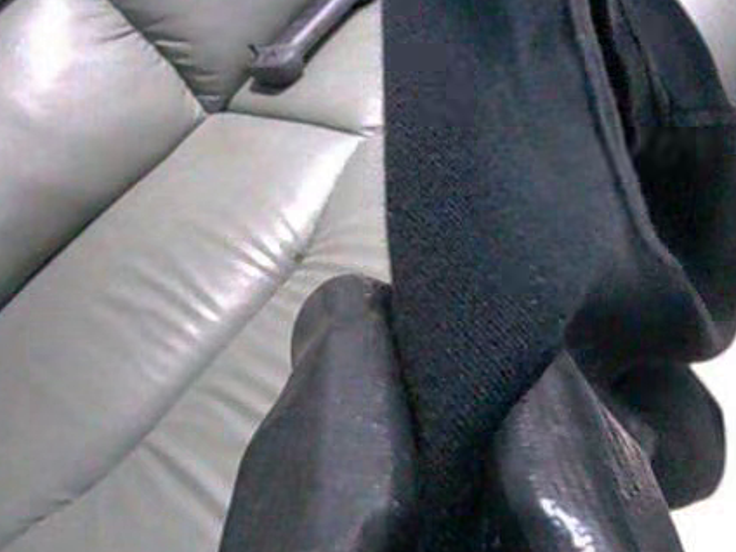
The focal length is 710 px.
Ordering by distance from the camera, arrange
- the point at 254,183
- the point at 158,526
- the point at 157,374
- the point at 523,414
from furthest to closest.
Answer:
1. the point at 254,183
2. the point at 157,374
3. the point at 158,526
4. the point at 523,414

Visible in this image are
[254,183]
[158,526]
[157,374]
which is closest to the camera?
[158,526]

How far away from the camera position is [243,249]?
27.82 inches

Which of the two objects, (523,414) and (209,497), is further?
(209,497)

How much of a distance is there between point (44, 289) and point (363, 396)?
0.810 meters

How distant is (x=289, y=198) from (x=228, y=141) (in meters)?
0.184

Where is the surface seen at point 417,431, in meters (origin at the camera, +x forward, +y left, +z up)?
(0.064, -0.004, -0.014)

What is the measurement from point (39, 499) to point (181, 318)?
19.6 centimetres

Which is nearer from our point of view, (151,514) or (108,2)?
(151,514)

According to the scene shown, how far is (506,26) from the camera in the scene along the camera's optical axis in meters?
0.082

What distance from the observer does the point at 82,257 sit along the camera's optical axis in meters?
0.798

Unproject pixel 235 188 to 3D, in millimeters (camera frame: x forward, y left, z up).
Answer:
(785, 149, 99)

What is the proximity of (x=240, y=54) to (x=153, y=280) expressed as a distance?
1.262 ft

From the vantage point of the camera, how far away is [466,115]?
73 mm

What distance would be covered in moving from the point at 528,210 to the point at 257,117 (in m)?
0.866

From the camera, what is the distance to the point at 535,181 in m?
0.074

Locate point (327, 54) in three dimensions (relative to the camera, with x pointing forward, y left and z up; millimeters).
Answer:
(904, 53, 287)

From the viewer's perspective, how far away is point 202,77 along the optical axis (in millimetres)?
941

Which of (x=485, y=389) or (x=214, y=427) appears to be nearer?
(x=485, y=389)

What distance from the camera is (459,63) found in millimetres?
76

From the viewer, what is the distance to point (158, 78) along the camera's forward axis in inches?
35.80

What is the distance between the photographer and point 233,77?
0.949 metres

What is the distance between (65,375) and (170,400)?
12.5 cm
